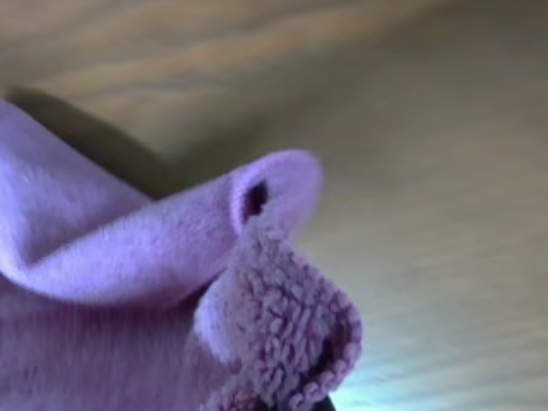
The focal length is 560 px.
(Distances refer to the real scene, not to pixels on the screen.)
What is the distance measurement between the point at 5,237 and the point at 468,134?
20.3 cm

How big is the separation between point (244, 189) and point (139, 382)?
0.314 feet

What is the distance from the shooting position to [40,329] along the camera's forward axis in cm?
25.0

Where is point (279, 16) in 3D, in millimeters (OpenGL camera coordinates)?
(3, 83, -250)

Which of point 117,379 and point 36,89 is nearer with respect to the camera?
point 117,379

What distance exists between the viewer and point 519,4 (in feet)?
0.76

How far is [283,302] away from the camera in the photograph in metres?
0.10

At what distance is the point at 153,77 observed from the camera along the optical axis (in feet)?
0.86

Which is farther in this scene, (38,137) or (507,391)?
(38,137)

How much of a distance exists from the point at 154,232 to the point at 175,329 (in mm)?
45

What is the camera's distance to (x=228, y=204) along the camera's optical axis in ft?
0.71

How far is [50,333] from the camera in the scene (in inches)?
9.79

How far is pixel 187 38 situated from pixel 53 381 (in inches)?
6.45

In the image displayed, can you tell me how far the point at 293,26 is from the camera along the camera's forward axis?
249 millimetres

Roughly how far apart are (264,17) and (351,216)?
9.7cm

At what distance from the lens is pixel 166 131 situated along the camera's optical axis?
260 mm

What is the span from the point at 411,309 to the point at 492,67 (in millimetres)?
108

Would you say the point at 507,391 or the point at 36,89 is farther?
the point at 36,89

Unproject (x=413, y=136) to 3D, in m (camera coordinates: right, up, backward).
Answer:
(0.060, 0.030, -0.240)

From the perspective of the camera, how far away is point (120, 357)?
0.24 meters

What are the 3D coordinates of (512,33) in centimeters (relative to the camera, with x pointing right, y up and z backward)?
(10.0, 7.2, -23.3)
